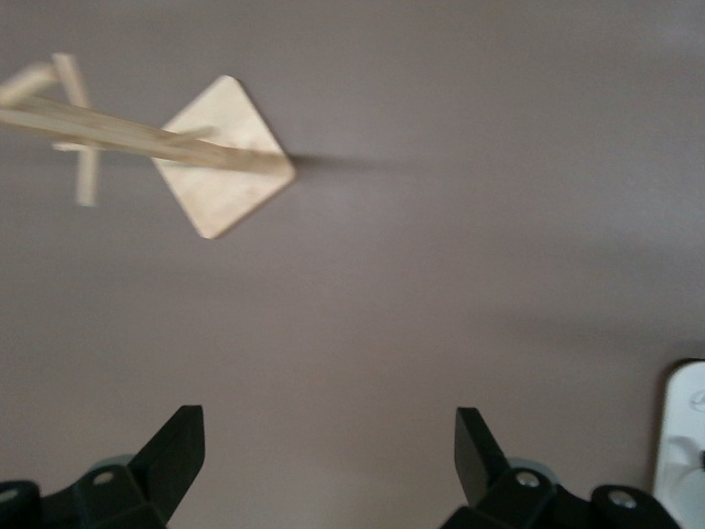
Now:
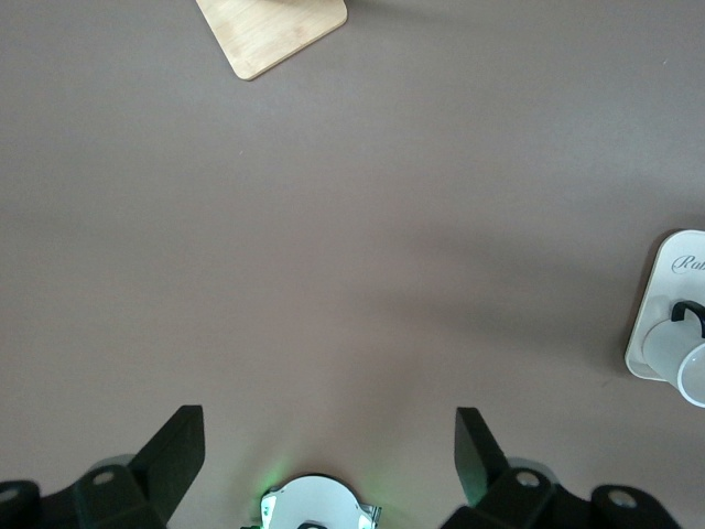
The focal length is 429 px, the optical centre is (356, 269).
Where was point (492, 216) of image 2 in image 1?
[464, 353]
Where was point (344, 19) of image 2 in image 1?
[291, 177]
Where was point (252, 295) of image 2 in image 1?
[233, 438]
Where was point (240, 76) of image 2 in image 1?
[204, 236]
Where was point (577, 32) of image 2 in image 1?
[526, 162]
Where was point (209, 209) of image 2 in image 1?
[189, 356]
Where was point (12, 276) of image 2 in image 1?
[31, 420]
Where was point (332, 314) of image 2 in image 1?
[310, 457]
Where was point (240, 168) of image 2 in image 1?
[212, 317]
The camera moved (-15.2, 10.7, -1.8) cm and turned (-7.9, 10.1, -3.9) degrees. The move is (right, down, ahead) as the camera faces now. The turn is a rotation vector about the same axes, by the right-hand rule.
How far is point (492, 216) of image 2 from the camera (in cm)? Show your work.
Match in image 1: (464, 353)
Lens distortion: small
Corrected for the turn = (464, 353) rotated by (7.9, -10.1, 3.9) degrees = (381, 296)
Disparity in x = 381 - 492 = -111 px
Pixels from centre = 381 - 356 = 25 px
Depth = (focal length * move right - pixels from centre * move ahead) / disparity = (429 * (-15.2) - 25 * (-1.8)) / (-111) = (-6520.8 - (-45)) / (-111) = -6475.8 / (-111) = 58.3 cm
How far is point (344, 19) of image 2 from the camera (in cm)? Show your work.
Match in image 1: (291, 177)
Lens distortion: small
Corrected for the turn = (291, 177) rotated by (7.9, -10.1, 3.9) degrees = (215, 100)
Disparity in x = 215 - 344 = -129 px
Pixels from centre = 215 - 356 = -141 px
Depth = (focal length * move right - pixels from centre * move ahead) / disparity = (429 * (-15.2) - (-141) * (-1.8)) / (-129) = (-6520.8 - 253.8) / (-129) = -6774.6 / (-129) = 52.5 cm
